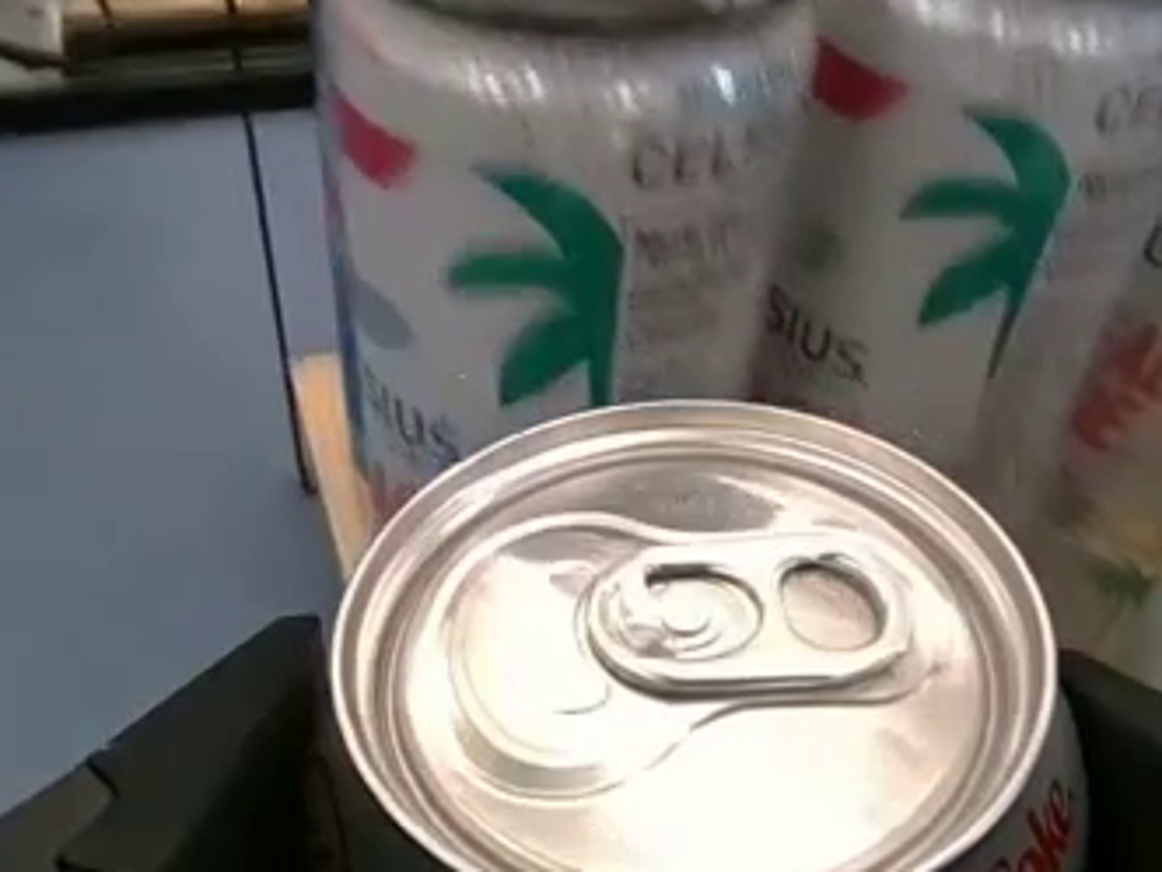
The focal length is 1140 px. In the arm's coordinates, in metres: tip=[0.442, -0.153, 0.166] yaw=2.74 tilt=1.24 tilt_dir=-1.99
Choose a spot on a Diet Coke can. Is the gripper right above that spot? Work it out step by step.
Diet Coke can: pixel (691, 765)
Where the gripper would land: (700, 703)
Error right in the picture ≈ -0.005 m
Error up in the picture ≈ -0.023 m
Picture right, in the arm's axes = (cos(yaw), sin(yaw)) = (cos(2.74), sin(2.74)) = (-0.920, 0.391)
Picture up, in the arm's axes = (-sin(yaw), cos(yaw)) = (-0.391, -0.920)
Move = error right · picture right + error up · picture up = -0.005 · (-0.920, 0.391) + (-0.023) · (-0.391, -0.920) = (0.014, 0.019) m
Goal = tip + move = (0.442, -0.153) + (0.014, 0.019) = (0.456, -0.134) m
Distance to move = √(0.014² + 0.019²) = 0.024 m
Lined up (within 0.02 m)? 0.024 ≥ 0.02, so no
